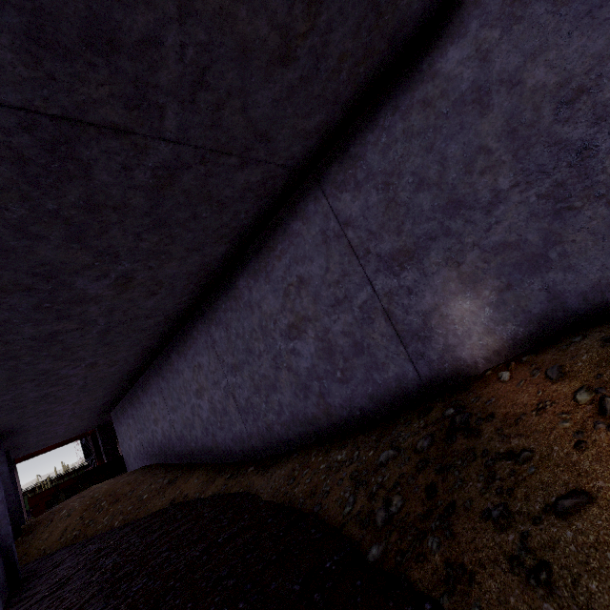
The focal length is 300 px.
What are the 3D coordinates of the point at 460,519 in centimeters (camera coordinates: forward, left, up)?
(173, -88, -122)

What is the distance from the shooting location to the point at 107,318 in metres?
5.17

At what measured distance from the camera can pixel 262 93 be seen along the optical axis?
8.38 feet

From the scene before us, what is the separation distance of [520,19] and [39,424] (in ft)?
48.1

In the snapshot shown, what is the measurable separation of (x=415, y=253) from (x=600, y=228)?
53.4 inches

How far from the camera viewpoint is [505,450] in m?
1.87

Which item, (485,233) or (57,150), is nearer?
(57,150)

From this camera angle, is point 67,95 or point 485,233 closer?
point 67,95

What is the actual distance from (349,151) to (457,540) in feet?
11.5

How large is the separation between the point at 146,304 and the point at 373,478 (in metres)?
4.52

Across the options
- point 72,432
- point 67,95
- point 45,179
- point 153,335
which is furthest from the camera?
point 72,432

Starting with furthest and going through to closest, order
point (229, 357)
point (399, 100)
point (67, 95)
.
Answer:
point (229, 357) → point (399, 100) → point (67, 95)

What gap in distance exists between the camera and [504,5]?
2316mm

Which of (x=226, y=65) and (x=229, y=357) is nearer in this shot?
(x=226, y=65)

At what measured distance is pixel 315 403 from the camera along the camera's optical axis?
4.50 meters

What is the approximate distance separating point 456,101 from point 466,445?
281 centimetres

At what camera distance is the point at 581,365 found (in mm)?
1881

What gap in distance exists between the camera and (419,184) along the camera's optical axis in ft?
9.71

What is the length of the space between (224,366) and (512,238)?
5305 millimetres

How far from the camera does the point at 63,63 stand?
181 centimetres

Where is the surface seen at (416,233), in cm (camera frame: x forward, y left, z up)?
(306, -112, 71)

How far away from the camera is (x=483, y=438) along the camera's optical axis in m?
2.10

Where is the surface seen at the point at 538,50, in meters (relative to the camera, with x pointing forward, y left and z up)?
(2.23, -1.70, 1.86)
